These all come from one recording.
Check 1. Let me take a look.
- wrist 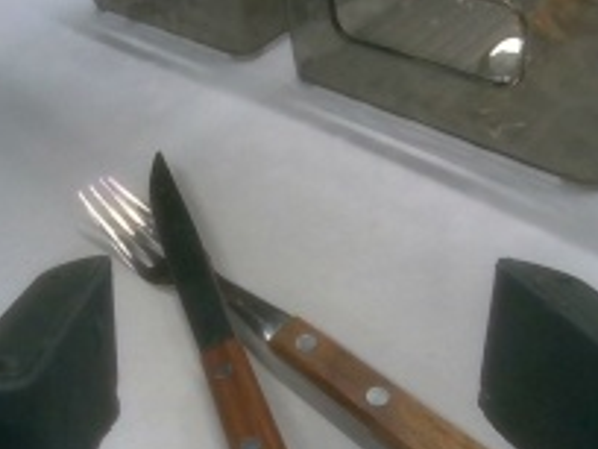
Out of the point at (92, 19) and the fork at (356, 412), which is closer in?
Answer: The fork at (356, 412).
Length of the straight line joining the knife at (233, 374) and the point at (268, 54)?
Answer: 20.0 cm.
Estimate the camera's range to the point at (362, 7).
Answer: 25.3 cm.
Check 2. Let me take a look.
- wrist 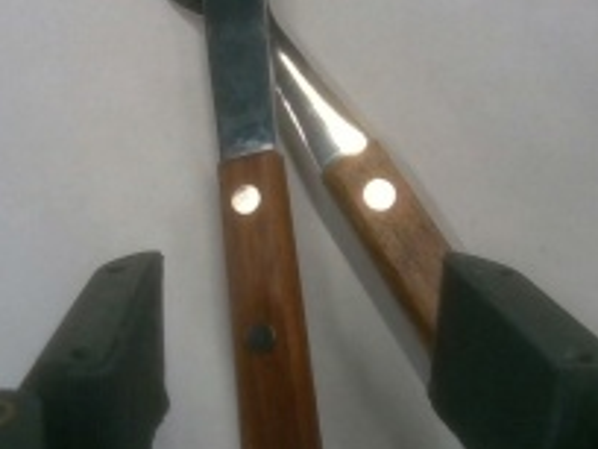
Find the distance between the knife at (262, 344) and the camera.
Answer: 11.9 cm.
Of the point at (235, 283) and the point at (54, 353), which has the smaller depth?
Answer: The point at (54, 353).
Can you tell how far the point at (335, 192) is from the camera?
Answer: 12.9 cm.
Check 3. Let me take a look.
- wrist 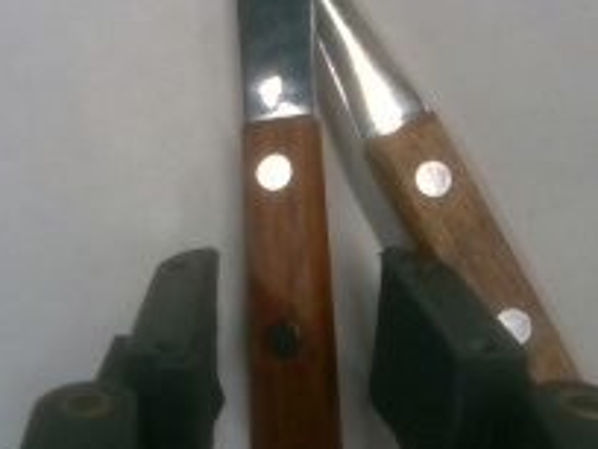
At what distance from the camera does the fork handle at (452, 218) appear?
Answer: 10.6 cm.
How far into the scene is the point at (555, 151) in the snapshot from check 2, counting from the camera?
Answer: 14.1 cm.
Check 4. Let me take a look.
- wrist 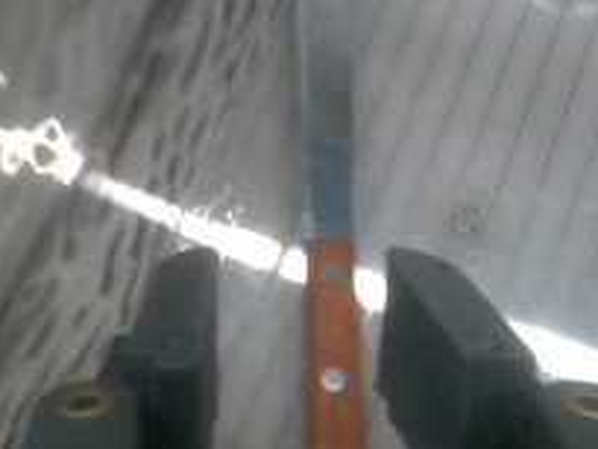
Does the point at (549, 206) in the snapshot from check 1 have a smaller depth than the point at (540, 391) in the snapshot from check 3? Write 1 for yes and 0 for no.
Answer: 0
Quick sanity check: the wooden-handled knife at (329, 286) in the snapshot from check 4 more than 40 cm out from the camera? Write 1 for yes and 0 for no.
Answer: 0
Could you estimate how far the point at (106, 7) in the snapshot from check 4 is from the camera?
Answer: 16.4 cm.
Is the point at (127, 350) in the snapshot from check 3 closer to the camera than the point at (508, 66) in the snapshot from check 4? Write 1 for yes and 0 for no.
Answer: 1
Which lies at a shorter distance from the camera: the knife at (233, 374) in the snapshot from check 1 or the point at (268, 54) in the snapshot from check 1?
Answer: The knife at (233, 374) in the snapshot from check 1.
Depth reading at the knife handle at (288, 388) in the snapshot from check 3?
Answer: 10.2 cm.
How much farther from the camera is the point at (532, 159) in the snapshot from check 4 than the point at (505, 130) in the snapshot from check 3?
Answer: 6.8 cm.
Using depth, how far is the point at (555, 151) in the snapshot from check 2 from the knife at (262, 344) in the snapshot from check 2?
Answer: 7.5 cm.
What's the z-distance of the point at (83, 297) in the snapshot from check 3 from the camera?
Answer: 11.4 cm.
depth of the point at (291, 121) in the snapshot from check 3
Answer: 10.8 cm.
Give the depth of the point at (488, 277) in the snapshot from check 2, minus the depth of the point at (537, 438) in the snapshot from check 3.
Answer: 2.4 cm.
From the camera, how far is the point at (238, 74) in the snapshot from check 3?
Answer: 12.1 cm.
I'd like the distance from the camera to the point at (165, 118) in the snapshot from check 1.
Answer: 30.5 cm.
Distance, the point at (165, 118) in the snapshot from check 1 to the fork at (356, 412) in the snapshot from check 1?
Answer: 18.6 cm.
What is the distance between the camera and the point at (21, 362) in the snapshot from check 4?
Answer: 17.3 cm.
